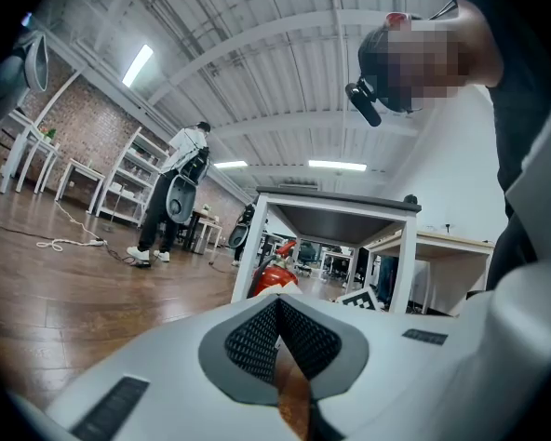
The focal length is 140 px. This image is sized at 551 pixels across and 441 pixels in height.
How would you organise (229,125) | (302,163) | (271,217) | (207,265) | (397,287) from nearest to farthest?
1. (397,287)
2. (207,265)
3. (229,125)
4. (302,163)
5. (271,217)

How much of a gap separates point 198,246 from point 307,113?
322.2 centimetres

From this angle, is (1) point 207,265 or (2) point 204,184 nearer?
(1) point 207,265

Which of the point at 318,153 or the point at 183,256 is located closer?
the point at 183,256

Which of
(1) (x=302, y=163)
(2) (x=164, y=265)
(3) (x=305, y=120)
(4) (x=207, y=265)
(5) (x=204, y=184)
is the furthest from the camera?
(5) (x=204, y=184)

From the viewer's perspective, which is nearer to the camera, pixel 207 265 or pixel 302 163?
pixel 207 265

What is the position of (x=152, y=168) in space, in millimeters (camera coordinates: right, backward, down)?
(-2841, -2542, -1193)

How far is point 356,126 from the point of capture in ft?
6.408

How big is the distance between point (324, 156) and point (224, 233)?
4777 millimetres

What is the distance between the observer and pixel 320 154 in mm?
3336

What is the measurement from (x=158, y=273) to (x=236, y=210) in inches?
217.60

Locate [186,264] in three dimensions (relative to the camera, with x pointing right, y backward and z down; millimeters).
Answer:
(-1069, -1496, 530)

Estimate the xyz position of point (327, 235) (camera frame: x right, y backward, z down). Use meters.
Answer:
(0.533, -1.398, 0.159)

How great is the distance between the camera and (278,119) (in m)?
2.426

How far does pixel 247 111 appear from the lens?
8.217ft

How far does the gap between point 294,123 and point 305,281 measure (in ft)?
9.744

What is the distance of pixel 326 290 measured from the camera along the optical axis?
2.050m

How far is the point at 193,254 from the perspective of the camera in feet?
7.330

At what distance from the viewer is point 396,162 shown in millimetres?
2587

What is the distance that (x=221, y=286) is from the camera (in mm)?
1196

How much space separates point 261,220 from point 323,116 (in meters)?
2.501

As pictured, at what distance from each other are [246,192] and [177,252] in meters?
4.214

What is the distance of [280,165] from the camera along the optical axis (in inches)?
166.58
